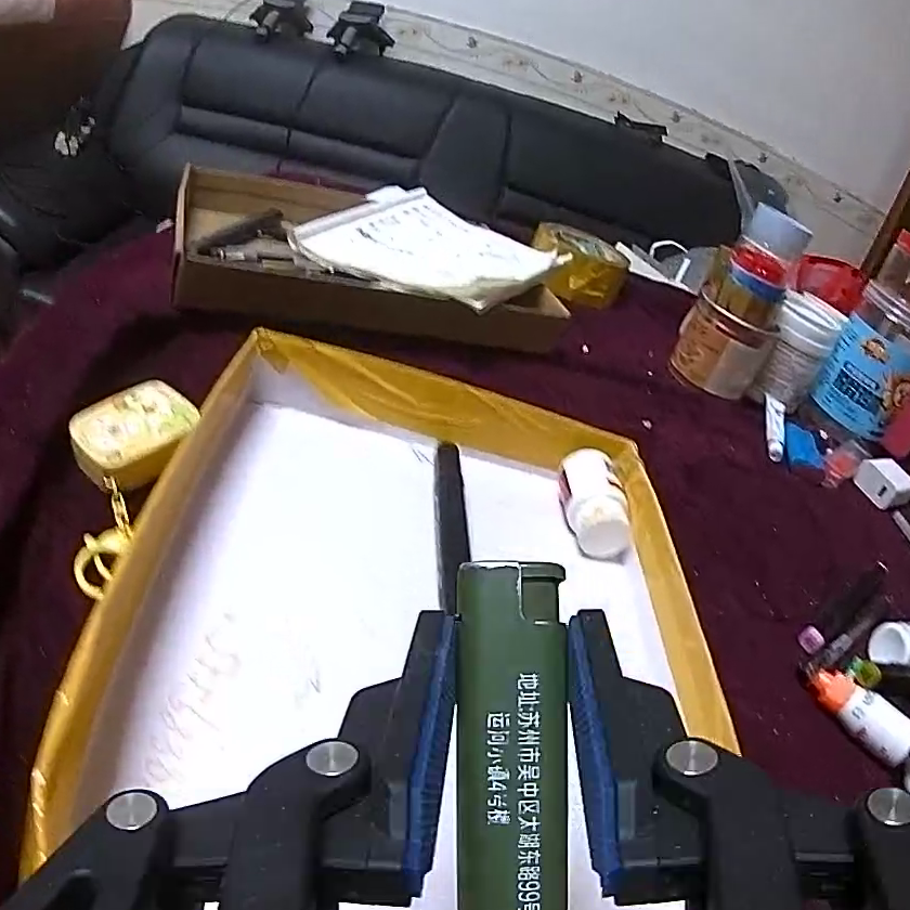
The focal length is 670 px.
If a background remover erased everything farther away than the nearer of the green lighter and the small white bottle at (597,502), would the green lighter be erased?
A) no B) yes
A)
If you had to point to where the small white bottle at (597,502) is, would you point left or right of centre?
A) right B) left
A)
